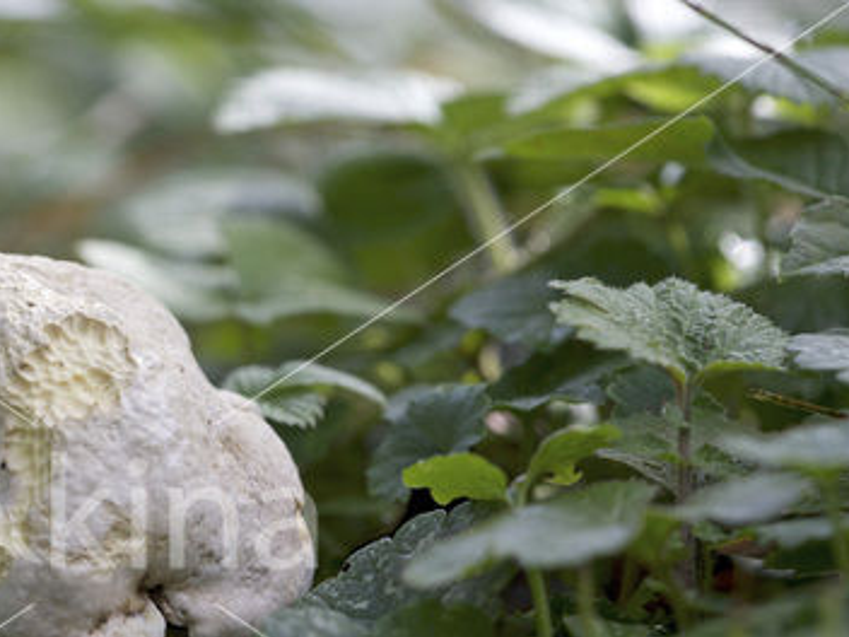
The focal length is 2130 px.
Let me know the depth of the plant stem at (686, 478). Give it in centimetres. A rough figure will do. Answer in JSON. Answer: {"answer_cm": 50}
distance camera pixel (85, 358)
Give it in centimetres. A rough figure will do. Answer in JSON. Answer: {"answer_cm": 50}
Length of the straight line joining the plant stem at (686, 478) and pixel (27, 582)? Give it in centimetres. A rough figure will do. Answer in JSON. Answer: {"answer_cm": 16}
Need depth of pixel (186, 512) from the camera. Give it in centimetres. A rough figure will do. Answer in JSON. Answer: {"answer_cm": 50}
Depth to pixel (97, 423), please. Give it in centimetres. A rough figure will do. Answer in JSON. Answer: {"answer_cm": 49}
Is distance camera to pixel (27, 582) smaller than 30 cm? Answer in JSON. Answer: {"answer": false}
